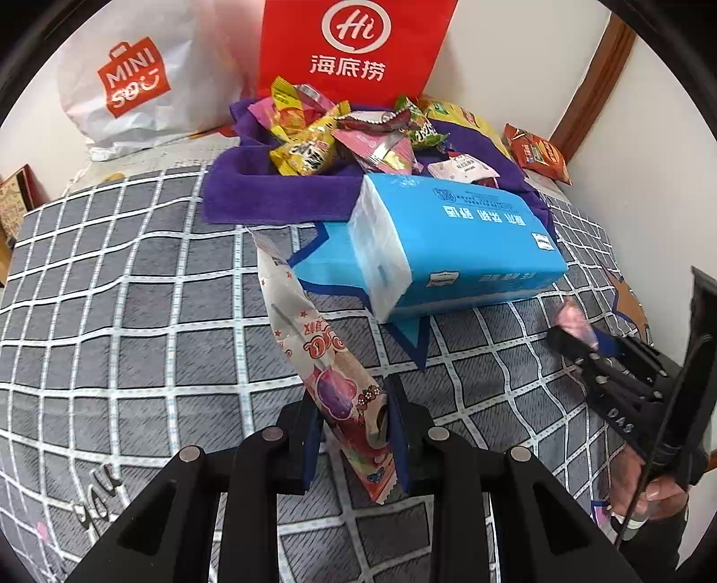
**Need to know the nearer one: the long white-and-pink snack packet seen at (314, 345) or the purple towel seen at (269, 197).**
The long white-and-pink snack packet is closer to the camera.

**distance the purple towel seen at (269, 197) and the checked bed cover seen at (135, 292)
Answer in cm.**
Just about 11.5 cm.

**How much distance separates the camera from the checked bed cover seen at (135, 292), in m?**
Somewhere near 0.142 m.

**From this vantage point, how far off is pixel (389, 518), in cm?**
Pixel (389, 518) sits about 11.1 cm away.

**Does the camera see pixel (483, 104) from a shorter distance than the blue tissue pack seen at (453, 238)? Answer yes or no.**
No

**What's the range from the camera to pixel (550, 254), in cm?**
The depth is 16.7 cm.

